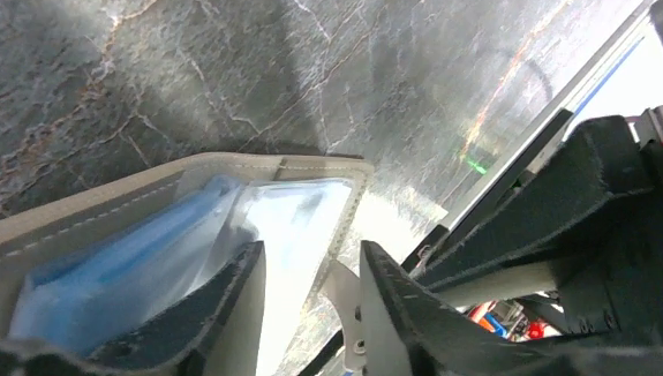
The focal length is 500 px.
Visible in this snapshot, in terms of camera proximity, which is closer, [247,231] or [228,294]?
[228,294]

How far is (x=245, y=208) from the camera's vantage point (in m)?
0.140

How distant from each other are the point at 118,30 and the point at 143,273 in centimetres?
5.7

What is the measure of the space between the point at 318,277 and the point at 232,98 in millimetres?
115

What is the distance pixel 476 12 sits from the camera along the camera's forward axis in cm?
19.2

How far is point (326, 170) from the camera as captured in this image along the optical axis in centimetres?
16.8

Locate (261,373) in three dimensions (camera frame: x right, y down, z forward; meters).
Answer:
(-0.033, 0.086, 0.229)

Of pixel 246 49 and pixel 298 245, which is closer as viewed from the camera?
pixel 246 49

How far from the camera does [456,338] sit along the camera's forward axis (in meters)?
0.077

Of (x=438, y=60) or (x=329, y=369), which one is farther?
(x=329, y=369)

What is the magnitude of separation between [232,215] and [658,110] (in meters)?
0.112

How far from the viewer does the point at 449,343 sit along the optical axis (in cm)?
7.5

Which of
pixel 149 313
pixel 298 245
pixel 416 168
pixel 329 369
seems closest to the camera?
pixel 149 313

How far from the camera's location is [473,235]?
16.2 centimetres

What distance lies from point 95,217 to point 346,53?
7.9cm

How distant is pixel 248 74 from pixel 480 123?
7.57 inches

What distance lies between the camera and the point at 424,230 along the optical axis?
31.3 cm

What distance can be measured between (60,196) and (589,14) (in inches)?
13.35

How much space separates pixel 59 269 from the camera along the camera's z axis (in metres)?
0.100

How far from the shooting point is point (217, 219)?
5.18 inches

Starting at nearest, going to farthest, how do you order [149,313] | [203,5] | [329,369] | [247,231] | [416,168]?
[203,5], [149,313], [247,231], [416,168], [329,369]

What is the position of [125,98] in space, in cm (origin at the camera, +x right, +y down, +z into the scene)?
(-3.9, -1.7, 9.3)

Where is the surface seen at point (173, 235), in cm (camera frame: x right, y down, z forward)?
(-3.8, 1.2, 12.0)
